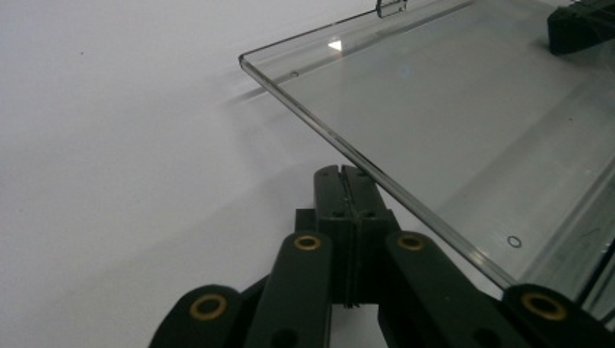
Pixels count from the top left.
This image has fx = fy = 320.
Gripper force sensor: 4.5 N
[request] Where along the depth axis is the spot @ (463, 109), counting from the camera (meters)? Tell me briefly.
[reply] It's 0.15 m away.
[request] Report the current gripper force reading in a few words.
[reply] 4.5 N
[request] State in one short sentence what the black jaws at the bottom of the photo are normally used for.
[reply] They are used for grasping and holding objects.
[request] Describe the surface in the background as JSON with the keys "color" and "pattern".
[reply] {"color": "white", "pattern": "plain"}
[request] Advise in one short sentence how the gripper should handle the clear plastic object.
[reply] Grip it gently by its edge to avoid scratching or cracking it.
